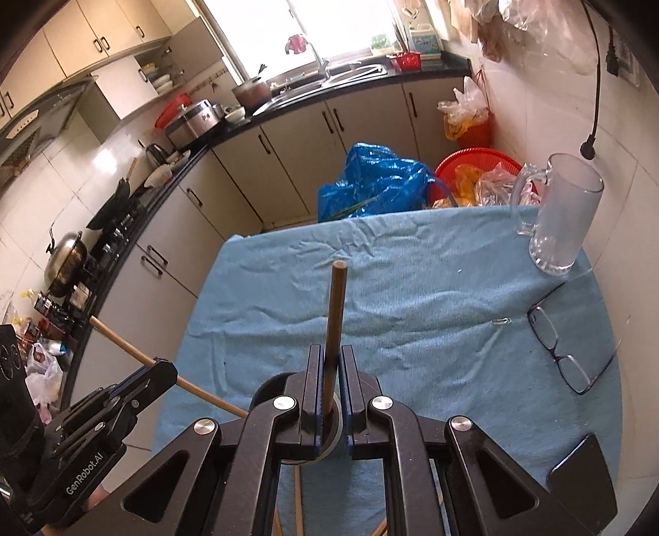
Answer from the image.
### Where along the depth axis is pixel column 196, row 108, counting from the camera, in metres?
It's about 1.102 m away.

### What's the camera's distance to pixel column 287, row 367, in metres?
0.318 m or so.

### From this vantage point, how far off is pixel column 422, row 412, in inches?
It's roughly 9.1 in from the lens.

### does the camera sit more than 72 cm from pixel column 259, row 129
Yes.

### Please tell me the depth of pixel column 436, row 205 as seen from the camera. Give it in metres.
It's 0.628 m away.

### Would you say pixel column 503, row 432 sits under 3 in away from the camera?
No.

